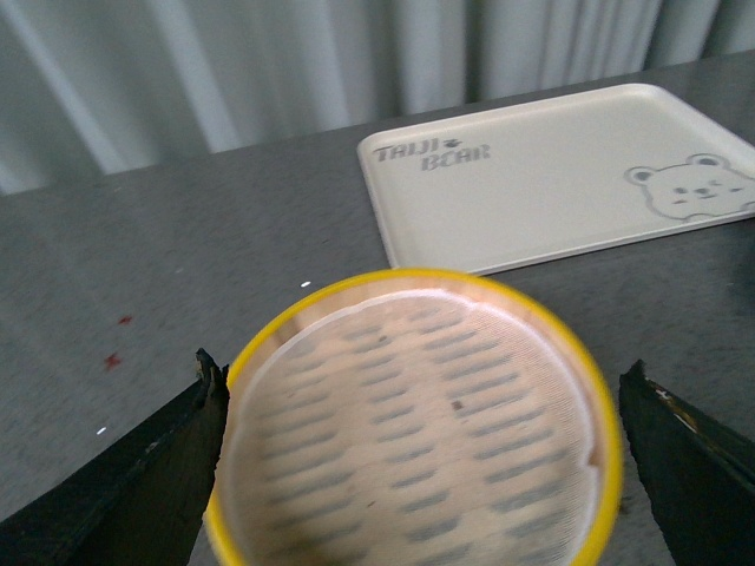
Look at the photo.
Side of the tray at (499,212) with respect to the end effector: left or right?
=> right
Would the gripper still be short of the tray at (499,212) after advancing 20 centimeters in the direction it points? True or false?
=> true
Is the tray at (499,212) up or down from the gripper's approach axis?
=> down
